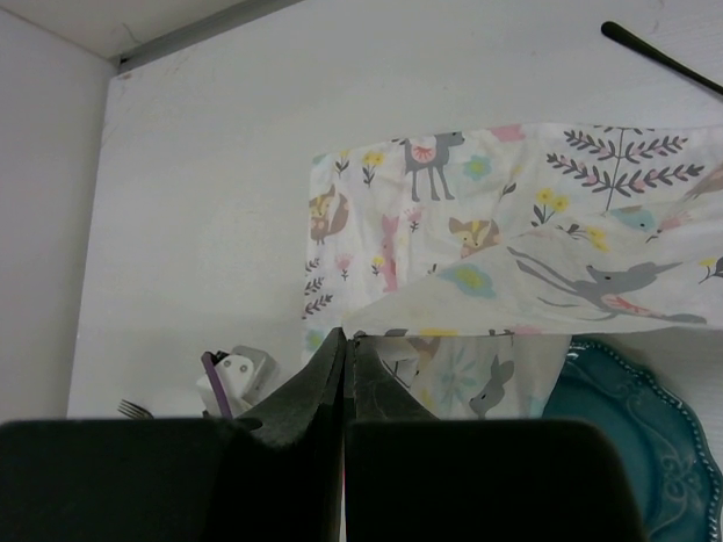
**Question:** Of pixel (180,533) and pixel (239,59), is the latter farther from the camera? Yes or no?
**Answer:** Yes

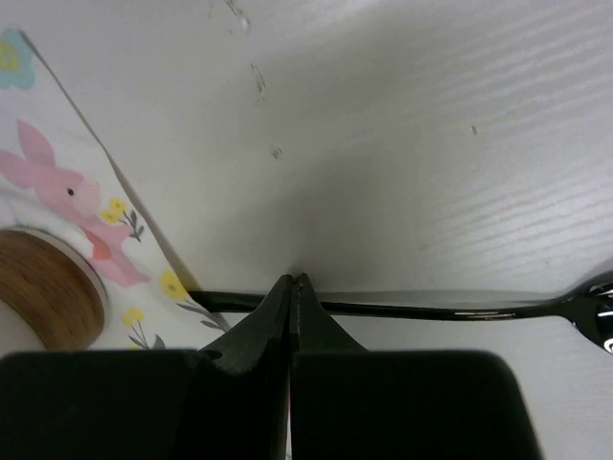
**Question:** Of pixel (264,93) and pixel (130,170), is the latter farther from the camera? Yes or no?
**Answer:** Yes

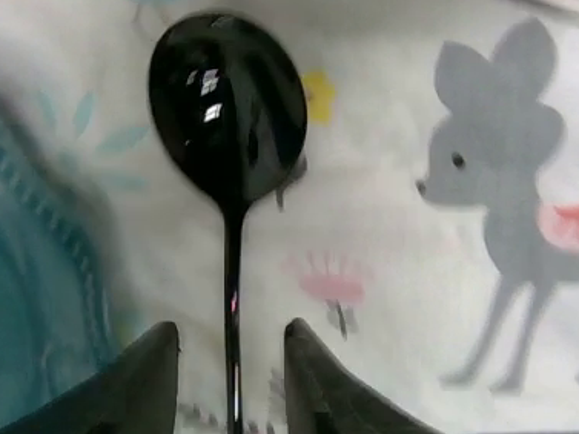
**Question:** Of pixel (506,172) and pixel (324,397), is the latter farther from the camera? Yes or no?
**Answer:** No

